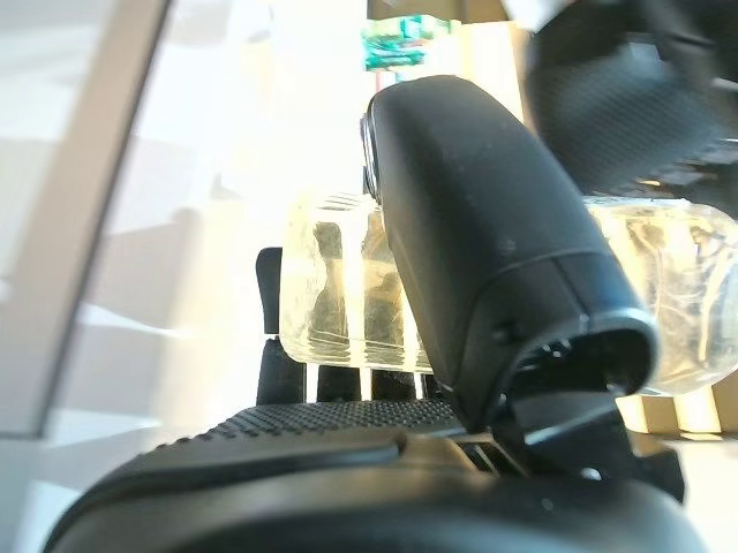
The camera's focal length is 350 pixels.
(1) camera to the spot at pixel 675,270 distance pls
A: 2.3 inches
B: 3.3 inches
C: 4.7 inches
D: 6.8 inches
Solution: B
(2) between the spot at pixel 533,378 and the spot at pixel 697,266 which is further from camera
A: the spot at pixel 697,266
B: the spot at pixel 533,378
Solution: A
(3) how far away is the spot at pixel 640,249 from the camera in this shot
A: 1.1 inches
B: 1.9 inches
C: 3.3 inches
D: 0.6 inches
Solution: C
(4) How far apart, point to point, are the spot at pixel 675,270 and the spot at pixel 640,249? Give it in inches.
Solution: 0.4 inches.
(5) Work out how far the spot at pixel 533,378 is from the spot at pixel 697,266.
A: 0.6 inches
B: 2.5 inches
C: 1.5 inches
D: 1.0 inches
Solution: B
